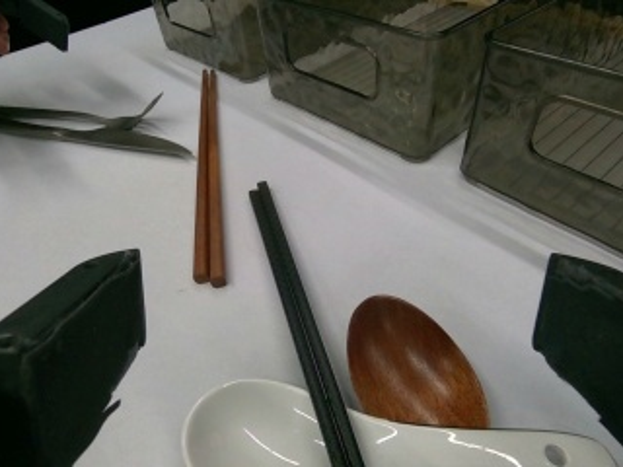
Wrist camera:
- Would you say pixel x=339, y=220 sits under 6in away from the camera? (yes/no)
= No.
- checking depth order, pixel x=429, y=80 or pixel x=339, y=90 nearer the camera?
= pixel x=429, y=80
- Quick one: depth of pixel x=331, y=63, in inches? No need to be exact. Number only.
= 11
- In this picture, how far from the camera is pixel x=376, y=370, in inches? No need to be exact. Number only.
= 6
- Straight-line distance, pixel x=339, y=90 to pixel x=470, y=35, in inches? No need to be exact. Number only.
= 3
- How much distance separates the camera from pixel x=470, y=35, in inches? No need to be exact. Number only.
= 9
